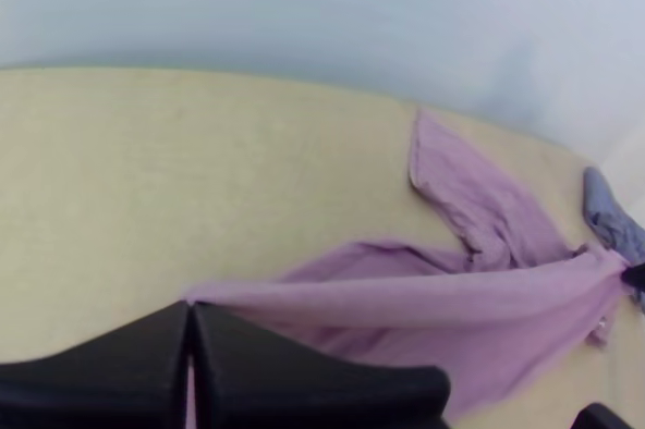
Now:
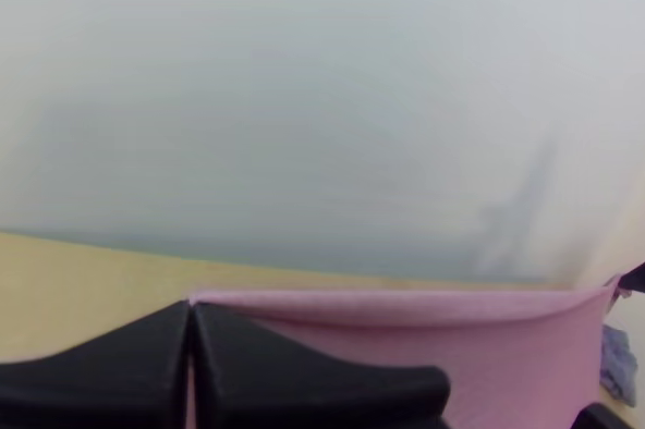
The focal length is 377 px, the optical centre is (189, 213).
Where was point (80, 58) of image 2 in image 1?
out of view
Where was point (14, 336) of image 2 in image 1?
[1, 165]
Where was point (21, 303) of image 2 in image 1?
[8, 132]
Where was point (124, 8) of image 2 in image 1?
out of view
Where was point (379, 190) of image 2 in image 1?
[388, 2]
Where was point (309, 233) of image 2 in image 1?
[314, 44]
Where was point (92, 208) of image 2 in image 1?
[76, 29]
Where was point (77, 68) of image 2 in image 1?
out of view
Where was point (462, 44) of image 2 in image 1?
out of view
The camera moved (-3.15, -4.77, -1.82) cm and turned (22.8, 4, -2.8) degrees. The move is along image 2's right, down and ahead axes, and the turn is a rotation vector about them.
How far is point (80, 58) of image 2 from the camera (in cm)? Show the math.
Same point in image 1: out of view, so can't triangulate
Estimated depth ≈ 32.0 cm
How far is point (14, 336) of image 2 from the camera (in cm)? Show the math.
Same point in image 1: (1, 165)
Lens distortion: too large to triangulate
Estimated depth ≈ 32.1 cm
